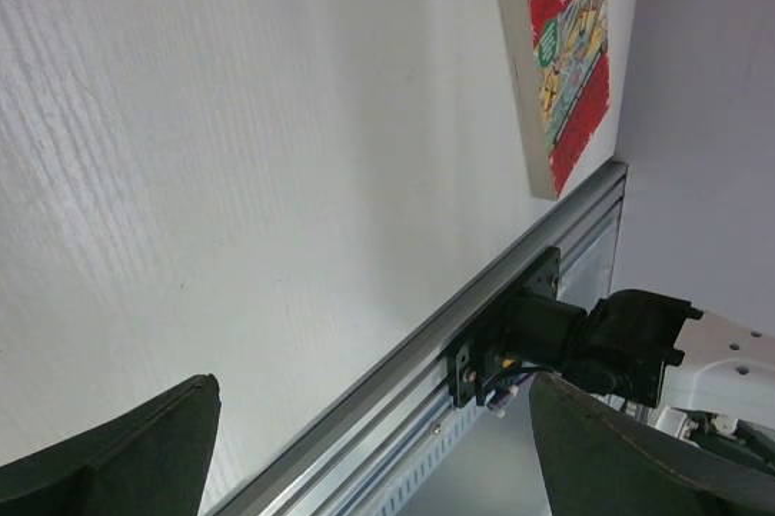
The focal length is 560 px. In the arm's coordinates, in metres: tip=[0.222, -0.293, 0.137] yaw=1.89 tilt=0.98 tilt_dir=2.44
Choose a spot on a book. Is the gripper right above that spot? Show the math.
Book: at (554, 12)
Where the gripper would land: (129, 287)
Error right in the picture ≈ 0.324 m
Error up in the picture ≈ 0.112 m
Picture right, in the arm's axes = (cos(yaw), sin(yaw)) = (cos(1.89), sin(1.89)) = (-0.314, 0.949)
Picture up, in the arm's axes = (-sin(yaw), cos(yaw)) = (-0.949, -0.314)
Move = error right × picture right + error up × picture up = 0.324 × (-0.314, 0.949) + 0.112 × (-0.949, -0.314) = (-0.208, 0.272) m
New position = tip + move = (0.222, -0.293) + (-0.208, 0.272) = (0.014, -0.021) m
Length of the move = √((-0.208)² + 0.272²) = 0.342 m
Lined up (within 0.02 m)? 0.342 ≥ 0.02, so no
